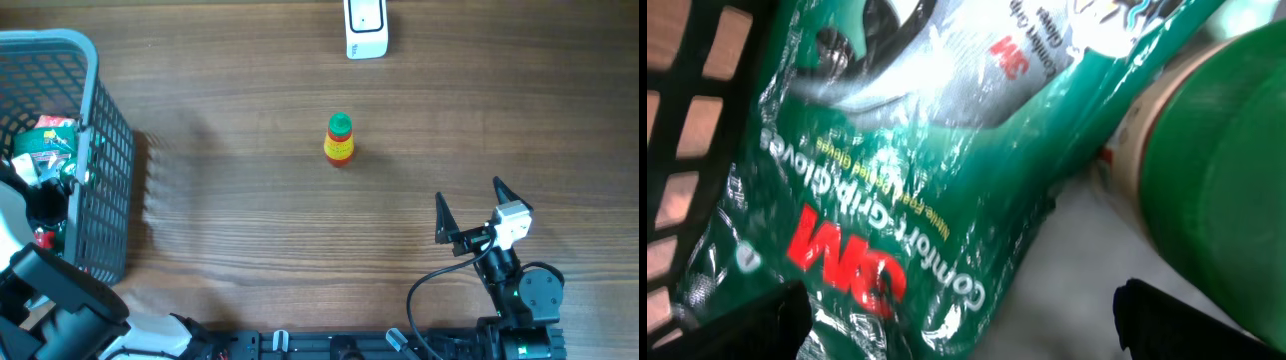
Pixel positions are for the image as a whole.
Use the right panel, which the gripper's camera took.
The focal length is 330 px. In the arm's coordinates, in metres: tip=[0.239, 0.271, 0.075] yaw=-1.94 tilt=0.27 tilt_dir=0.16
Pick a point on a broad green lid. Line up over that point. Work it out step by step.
Broad green lid: at (1216, 171)
Going straight down, the gripper lands at: (973, 260)
Offset right in the image ≈ 0.049 m
Offset up in the image ≈ 0.043 m
Image right, in the arm's axes = (cos(yaw), sin(yaw)) = (cos(-1.94), sin(-1.94)) = (-0.361, -0.933)
Image up, in the arm's axes = (-sin(yaw), cos(yaw)) = (0.933, -0.361)
Move = offset right × image right + offset up × image up = 0.049 × (-0.361, -0.933) + 0.043 × (0.933, -0.361) = (0.022, -0.061) m
New position = tip + move = (0.239, 0.271) + (0.022, -0.061) = (0.261, 0.210) m
Distance to move = √(0.022² + (-0.061)²) = 0.065 m
Lined up already (within 0.02 m)? 0.065 ≥ 0.02, so no
